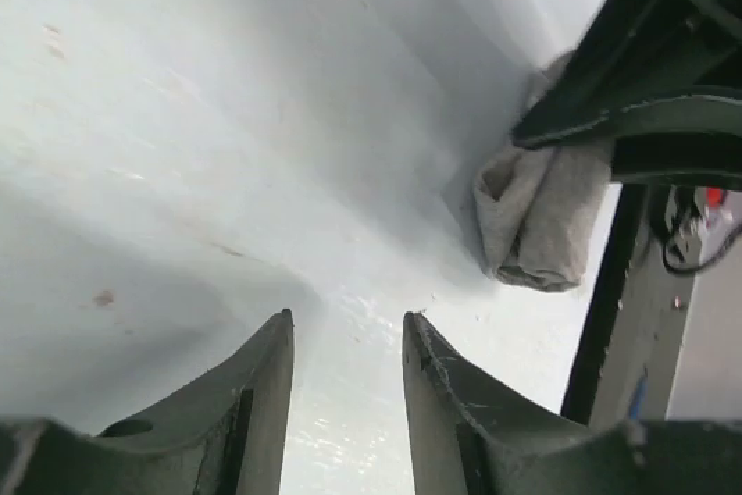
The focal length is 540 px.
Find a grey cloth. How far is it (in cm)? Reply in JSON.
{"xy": [537, 198], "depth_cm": 21.1}
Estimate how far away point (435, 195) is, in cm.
21.1
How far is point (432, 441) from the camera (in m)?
0.095
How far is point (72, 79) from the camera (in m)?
0.122
